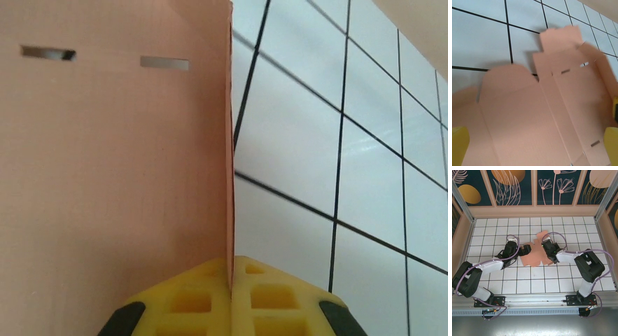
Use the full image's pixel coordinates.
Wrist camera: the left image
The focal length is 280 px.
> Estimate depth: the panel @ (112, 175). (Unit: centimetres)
11.4
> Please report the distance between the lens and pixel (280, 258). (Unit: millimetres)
174
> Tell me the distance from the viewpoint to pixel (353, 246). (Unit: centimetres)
21.4
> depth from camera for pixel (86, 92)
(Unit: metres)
0.116
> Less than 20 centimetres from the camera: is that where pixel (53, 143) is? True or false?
true
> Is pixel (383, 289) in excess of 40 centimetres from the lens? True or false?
false
